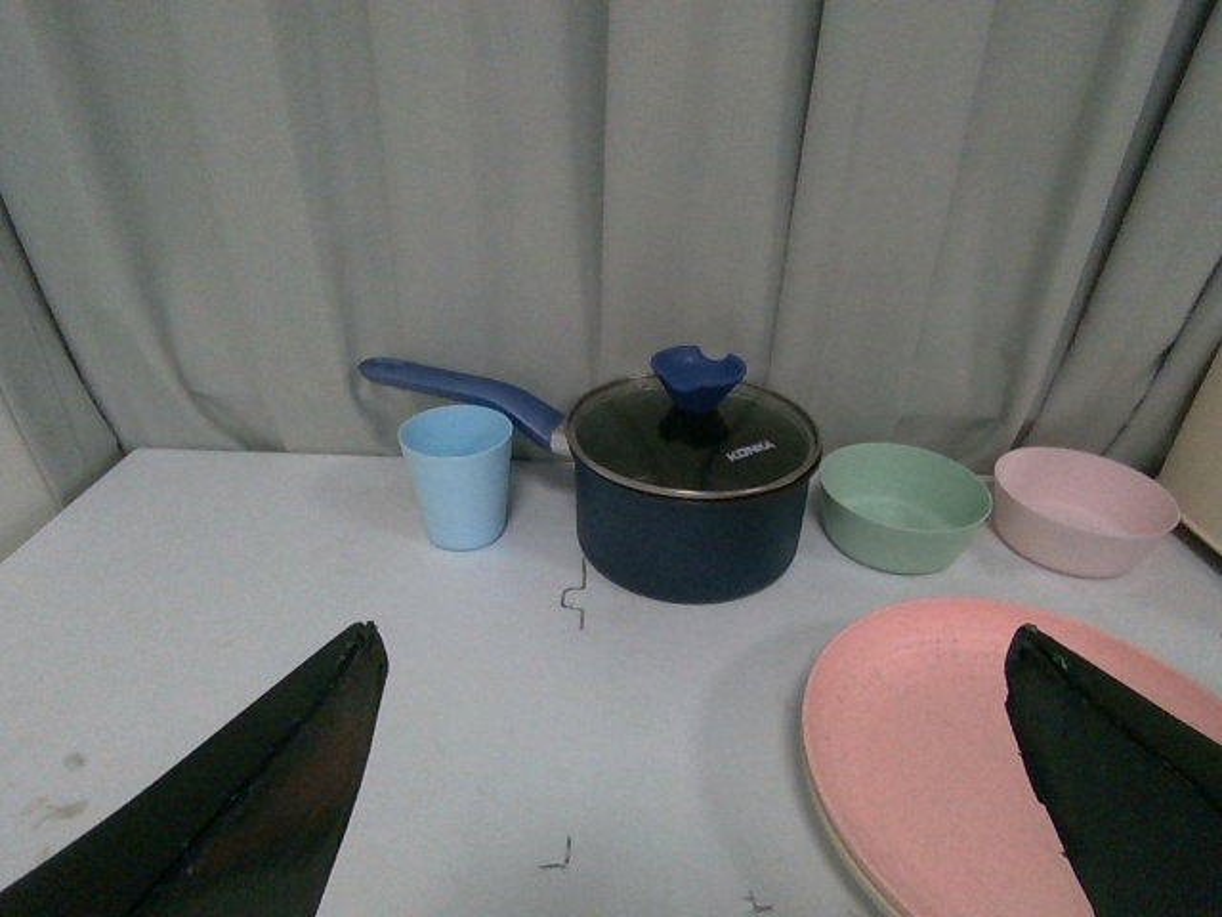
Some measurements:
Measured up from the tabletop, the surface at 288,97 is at 28.9 cm.
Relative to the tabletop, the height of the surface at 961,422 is 5.4 cm.
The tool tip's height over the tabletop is 25.7 cm.
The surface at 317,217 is 21.5 cm above the tabletop.
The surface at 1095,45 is 32.5 cm above the tabletop.
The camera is 32.6 cm above the tabletop.
